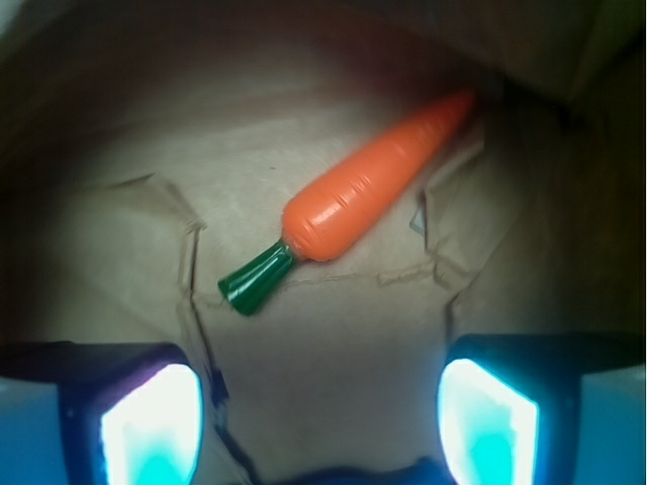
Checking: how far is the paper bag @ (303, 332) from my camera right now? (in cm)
Somewhere near 14.0 cm.

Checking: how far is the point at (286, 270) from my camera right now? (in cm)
Somewhere near 13.4 cm.

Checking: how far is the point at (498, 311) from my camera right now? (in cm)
Somewhere near 14.4 cm.

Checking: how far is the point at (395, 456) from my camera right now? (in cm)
Somewhere near 14.3 cm.

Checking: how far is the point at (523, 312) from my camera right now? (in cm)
Somewhere near 14.5 cm.

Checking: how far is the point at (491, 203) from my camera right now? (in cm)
Somewhere near 14.4 cm.

